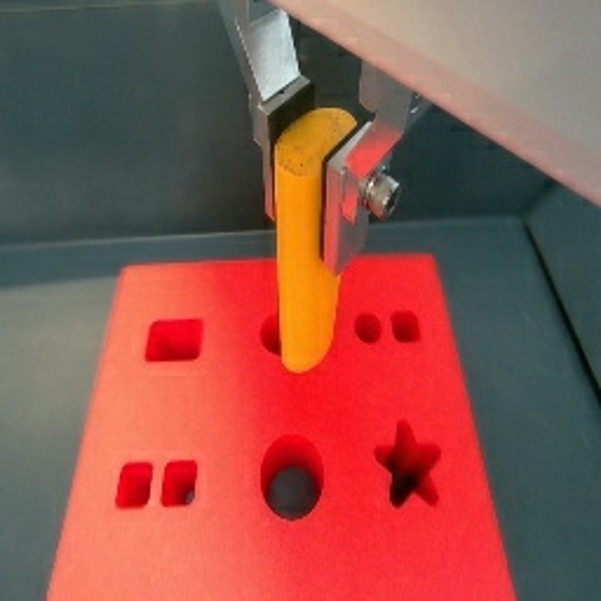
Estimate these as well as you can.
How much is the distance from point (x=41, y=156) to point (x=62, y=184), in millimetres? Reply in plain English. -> A straight line from point (x=41, y=156) to point (x=62, y=184) would be 22 mm long.
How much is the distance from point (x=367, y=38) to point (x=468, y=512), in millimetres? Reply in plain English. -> A straight line from point (x=367, y=38) to point (x=468, y=512) would be 188 mm long.
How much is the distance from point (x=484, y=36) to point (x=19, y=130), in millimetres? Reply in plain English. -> A straight line from point (x=484, y=36) to point (x=19, y=130) would be 344 mm long.
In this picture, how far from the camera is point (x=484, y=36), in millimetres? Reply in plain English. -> Point (x=484, y=36) is at a depth of 62 mm.
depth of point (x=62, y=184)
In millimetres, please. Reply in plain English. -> The distance from the camera to point (x=62, y=184) is 314 mm.
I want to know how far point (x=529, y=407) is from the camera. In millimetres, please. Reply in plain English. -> Point (x=529, y=407) is at a depth of 271 mm.
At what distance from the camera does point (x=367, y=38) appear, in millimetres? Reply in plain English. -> Point (x=367, y=38) appears at a camera distance of 76 mm.
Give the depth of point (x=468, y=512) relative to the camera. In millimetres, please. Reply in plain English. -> From where the picture was taken, point (x=468, y=512) is about 193 mm away.
